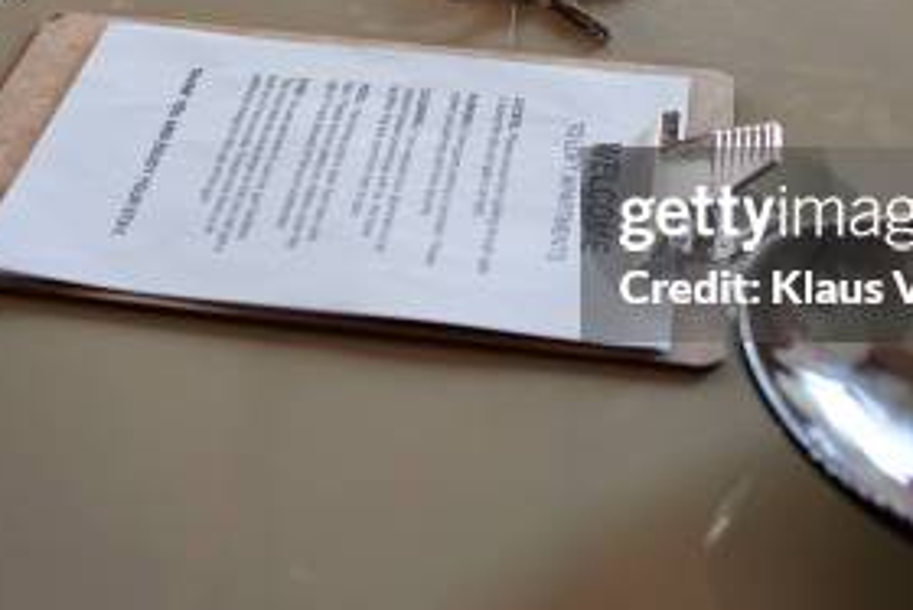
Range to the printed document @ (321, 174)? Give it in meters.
1.30 m
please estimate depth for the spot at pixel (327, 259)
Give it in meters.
1.25 m
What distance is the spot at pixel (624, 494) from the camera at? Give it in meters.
1.17 m
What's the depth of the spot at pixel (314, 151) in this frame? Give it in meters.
1.31 m
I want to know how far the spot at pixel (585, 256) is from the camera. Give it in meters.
1.25 m
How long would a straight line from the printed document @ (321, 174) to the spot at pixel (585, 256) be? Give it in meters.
0.12 m
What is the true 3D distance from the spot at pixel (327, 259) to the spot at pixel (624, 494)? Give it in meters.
0.16 m
